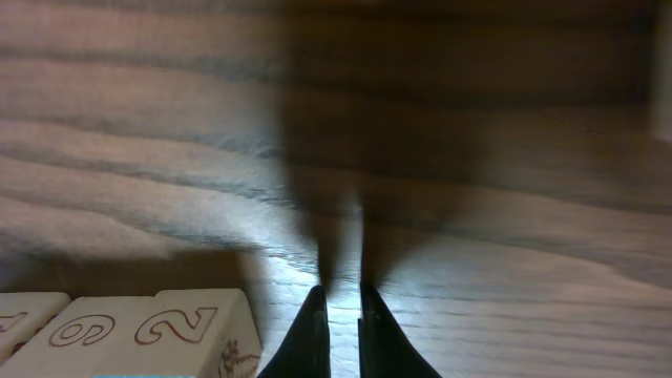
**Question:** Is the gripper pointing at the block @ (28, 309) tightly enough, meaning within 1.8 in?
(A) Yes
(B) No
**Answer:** (B) No

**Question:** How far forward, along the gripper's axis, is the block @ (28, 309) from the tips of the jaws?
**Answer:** 0.3 in.

